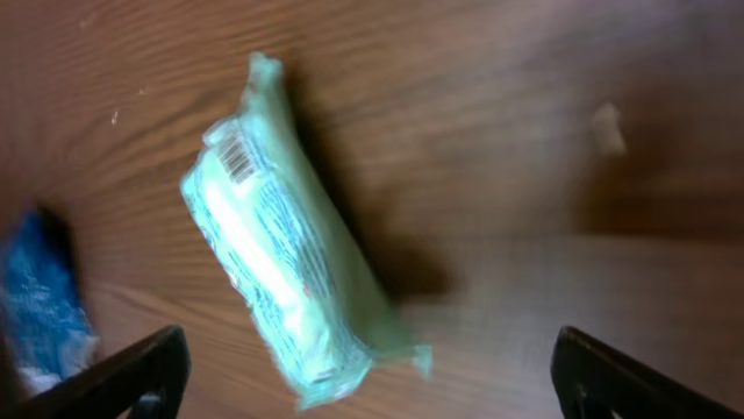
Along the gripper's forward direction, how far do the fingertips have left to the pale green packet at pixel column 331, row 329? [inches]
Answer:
1.3 inches along the approach axis.
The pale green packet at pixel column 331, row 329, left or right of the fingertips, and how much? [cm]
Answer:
Roughly 1.3 centimetres left for the pale green packet at pixel column 331, row 329.
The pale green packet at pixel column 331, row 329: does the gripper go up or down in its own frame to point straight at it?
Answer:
In the end effector's frame, pointing straight at the pale green packet at pixel column 331, row 329 requires the gripper to move down.
